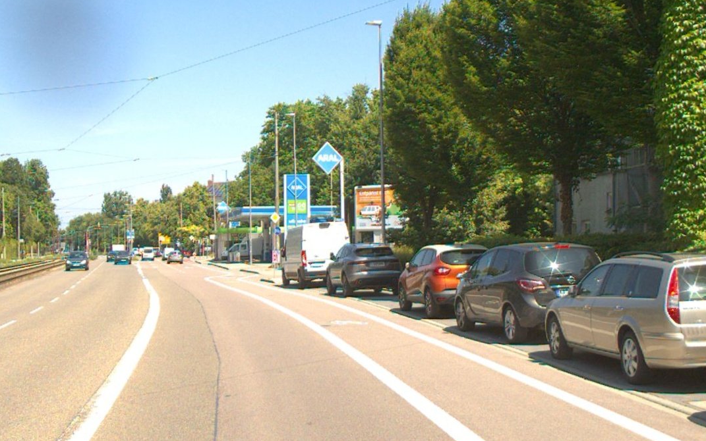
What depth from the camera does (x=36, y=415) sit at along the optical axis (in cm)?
941

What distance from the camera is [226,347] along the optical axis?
16.3 m

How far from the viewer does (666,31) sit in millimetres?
21172

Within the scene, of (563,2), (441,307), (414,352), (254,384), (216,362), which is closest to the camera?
(254,384)

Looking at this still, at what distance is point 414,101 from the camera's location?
37.2 m

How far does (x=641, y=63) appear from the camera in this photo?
2142cm

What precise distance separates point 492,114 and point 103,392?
19.5 metres

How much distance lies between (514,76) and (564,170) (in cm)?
323

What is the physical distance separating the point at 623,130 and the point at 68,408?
50.0 ft

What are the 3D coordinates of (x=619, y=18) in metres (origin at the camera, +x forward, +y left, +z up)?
(21.10, -5.07, 3.69)

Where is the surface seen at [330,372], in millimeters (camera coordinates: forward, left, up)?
(13320, 286, -1825)

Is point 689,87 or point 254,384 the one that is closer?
point 254,384

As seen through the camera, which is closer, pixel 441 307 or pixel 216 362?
pixel 216 362

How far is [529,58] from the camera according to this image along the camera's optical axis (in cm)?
2400

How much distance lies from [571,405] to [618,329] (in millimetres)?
2444

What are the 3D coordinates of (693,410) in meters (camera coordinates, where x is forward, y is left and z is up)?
(11.21, -3.46, -1.85)

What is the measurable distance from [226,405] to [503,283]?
8.84m

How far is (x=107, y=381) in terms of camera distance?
39.1 feet

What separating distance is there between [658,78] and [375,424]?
13.2 metres

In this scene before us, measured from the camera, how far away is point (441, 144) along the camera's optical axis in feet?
122

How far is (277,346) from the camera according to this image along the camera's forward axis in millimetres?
16835

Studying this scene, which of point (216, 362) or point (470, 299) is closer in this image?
point (216, 362)

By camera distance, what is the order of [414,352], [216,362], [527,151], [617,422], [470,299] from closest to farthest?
[617,422] → [216,362] → [414,352] → [470,299] → [527,151]
